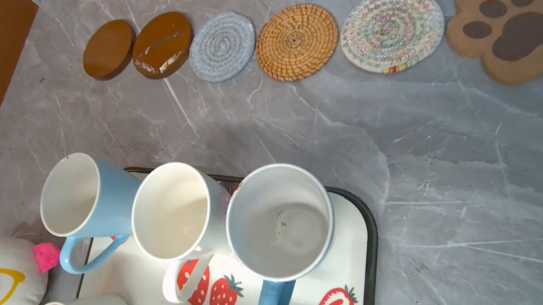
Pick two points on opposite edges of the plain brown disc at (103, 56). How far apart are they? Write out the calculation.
Physical size ~ 10.7 cm
Opposite edges: (89, 74), (130, 25)
Apparent size = sqrt((130 - 89)**2 + (74 - 25)**2) = 64 px
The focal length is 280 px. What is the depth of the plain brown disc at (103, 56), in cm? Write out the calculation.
Distance = focal length * physical size / apparent size = 280 * 10.7 / 64 = 46.8 cm
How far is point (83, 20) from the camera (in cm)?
55.2
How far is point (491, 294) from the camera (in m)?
0.235
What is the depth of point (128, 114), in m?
0.441
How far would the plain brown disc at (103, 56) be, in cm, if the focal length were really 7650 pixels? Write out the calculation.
Distance = focal length * physical size / apparent size = 7650 * 10.7 / 64 = 1279.0 cm
